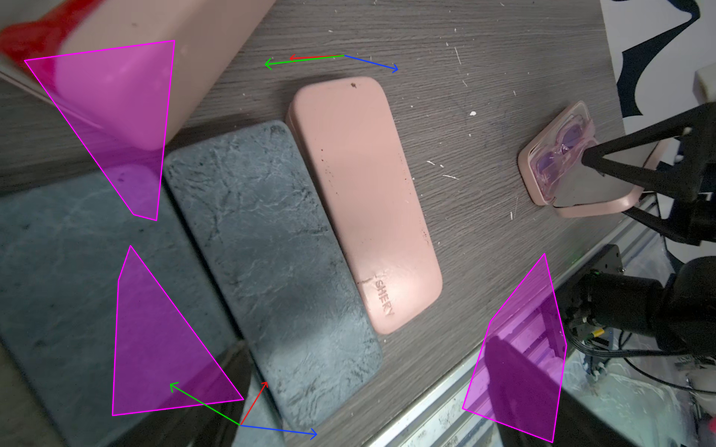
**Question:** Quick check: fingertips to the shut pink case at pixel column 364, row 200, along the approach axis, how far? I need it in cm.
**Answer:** 8.7

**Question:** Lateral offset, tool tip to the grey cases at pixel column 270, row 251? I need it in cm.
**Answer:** left by 4.9

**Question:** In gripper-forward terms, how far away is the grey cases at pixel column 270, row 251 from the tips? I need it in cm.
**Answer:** 4.8

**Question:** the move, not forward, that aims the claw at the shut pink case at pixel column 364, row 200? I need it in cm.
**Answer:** right by 0.0, up by 2.3

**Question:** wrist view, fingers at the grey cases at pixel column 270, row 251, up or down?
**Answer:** up

